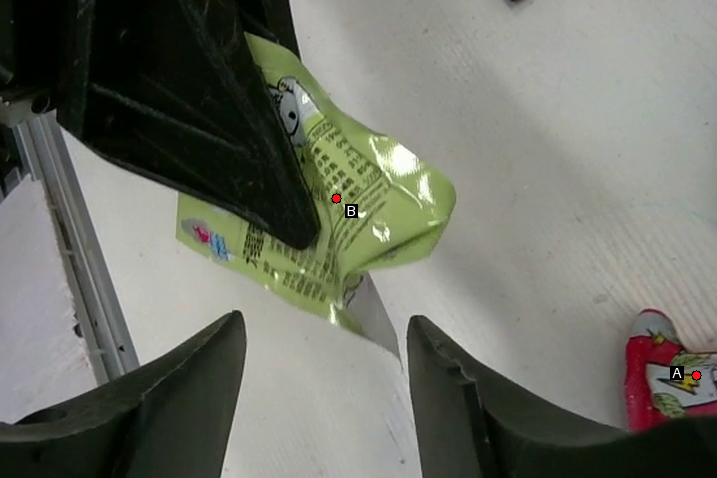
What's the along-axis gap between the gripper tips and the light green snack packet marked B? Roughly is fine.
27mm
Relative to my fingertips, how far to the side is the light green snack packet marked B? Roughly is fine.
right: 3mm
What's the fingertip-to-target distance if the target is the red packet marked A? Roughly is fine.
161mm
